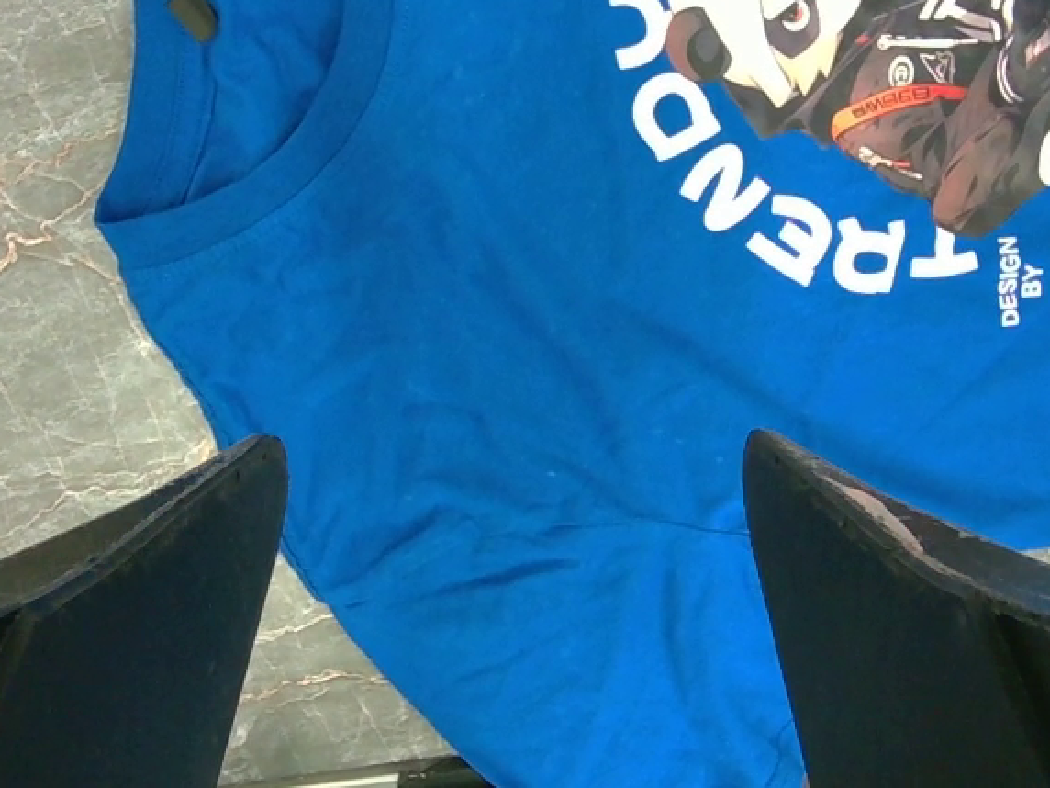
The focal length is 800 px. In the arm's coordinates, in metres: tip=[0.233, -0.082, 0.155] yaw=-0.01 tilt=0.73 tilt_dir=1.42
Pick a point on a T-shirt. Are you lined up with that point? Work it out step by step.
T-shirt: at (597, 190)
Where the gripper would land if it went straight down: (465, 339)
Gap right in the image ≈ 0.048 m
Gap up in the image ≈ 0.053 m
Image right, in the arm's axes = (cos(yaw), sin(yaw)) = (cos(-0.01), sin(-0.01)) = (1.000, -0.010)
Image up, in the arm's axes = (-sin(yaw), cos(yaw)) = (0.010, 1.000)
Move = gap right × image right + gap up × image up = 0.048 × (1.000, -0.010) + 0.053 × (0.010, 1.000) = (0.049, 0.053) m
New position = tip + move = (0.233, -0.082) + (0.049, 0.053) = (0.282, -0.029) m
Length of the move = √(0.049² + 0.053²) = 0.072 m
Lined up (within 0.02 m)? 0.072 ≥ 0.02, so no
